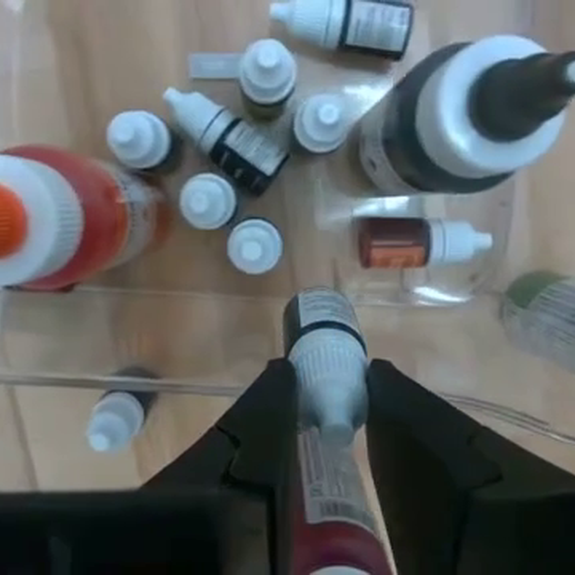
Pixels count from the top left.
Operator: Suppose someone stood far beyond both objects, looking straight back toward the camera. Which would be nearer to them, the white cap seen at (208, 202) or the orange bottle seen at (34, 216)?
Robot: the white cap
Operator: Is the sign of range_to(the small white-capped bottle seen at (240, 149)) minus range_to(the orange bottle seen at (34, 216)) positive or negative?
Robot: positive
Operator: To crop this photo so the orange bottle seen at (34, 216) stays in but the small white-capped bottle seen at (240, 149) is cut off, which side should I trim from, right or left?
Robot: right
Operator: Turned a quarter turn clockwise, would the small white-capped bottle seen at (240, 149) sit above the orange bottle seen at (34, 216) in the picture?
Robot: no
